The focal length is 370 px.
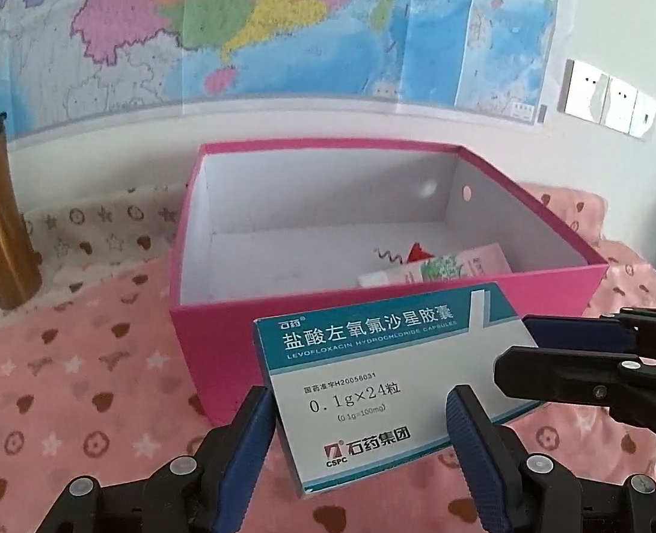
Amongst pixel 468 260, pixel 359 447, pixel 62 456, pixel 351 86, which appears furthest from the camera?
pixel 351 86

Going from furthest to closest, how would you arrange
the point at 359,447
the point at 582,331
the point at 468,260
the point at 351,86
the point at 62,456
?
the point at 351,86 → the point at 468,260 → the point at 62,456 → the point at 582,331 → the point at 359,447

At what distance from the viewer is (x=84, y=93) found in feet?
1.059

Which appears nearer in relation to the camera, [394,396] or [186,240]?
[394,396]

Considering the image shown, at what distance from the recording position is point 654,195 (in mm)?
525

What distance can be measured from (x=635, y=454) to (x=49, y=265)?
24.39 inches

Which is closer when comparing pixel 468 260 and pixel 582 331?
pixel 582 331

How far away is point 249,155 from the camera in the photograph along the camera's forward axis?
1.165 feet

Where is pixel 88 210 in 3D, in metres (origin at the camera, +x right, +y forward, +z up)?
(-0.284, 0.369, 0.071)

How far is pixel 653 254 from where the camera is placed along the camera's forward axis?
61.5cm

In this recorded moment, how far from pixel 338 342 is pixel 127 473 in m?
0.172

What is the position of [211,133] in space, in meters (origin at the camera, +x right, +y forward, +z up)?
(-0.133, 0.386, 0.151)

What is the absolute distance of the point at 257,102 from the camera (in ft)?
1.235

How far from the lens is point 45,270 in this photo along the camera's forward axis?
35.0cm

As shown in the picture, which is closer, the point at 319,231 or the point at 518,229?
the point at 518,229

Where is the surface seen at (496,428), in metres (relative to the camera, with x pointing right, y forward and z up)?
(0.044, 0.083, -0.042)

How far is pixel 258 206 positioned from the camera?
0.391m

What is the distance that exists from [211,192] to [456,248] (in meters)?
0.276

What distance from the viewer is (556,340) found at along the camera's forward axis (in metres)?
0.145

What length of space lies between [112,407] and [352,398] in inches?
7.92

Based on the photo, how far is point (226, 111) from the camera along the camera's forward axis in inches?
14.80

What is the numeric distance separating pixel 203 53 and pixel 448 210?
0.344 meters

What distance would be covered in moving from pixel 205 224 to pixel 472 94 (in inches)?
13.56
